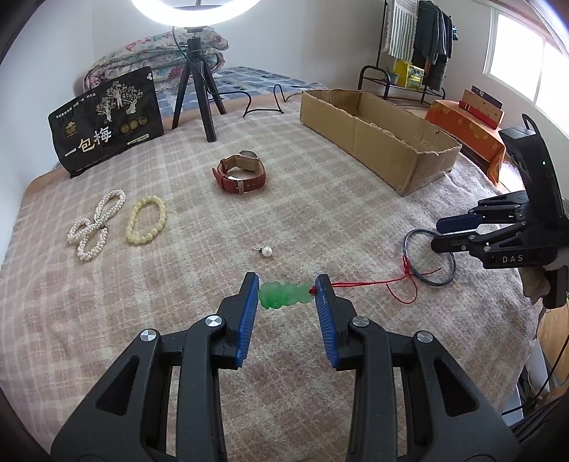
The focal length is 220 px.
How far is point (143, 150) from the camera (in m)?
0.318
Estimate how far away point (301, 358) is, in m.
0.127
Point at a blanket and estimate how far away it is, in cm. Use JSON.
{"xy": [323, 210], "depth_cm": 22.2}
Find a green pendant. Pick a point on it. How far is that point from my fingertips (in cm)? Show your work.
Where the fingertips would meet: at (284, 281), depth ≈ 13.1 cm
Green pendant: at (275, 295), depth ≈ 10.9 cm
Ahead = object depth - fingertip depth = 10.9 - 13.1 = -2.2 cm
Right of the fingertips ≈ -0.5 cm
Down from the fingertips ≈ 0.2 cm
Total distance = √(ahead² + right² + down²) = √((-2.2)² + (-0.5)² + 0.2²) = 2.3 cm
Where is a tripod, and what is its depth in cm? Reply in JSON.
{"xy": [196, 68], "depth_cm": 28.4}
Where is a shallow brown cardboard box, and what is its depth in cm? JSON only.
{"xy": [408, 151], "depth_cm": 21.0}
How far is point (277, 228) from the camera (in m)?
0.205
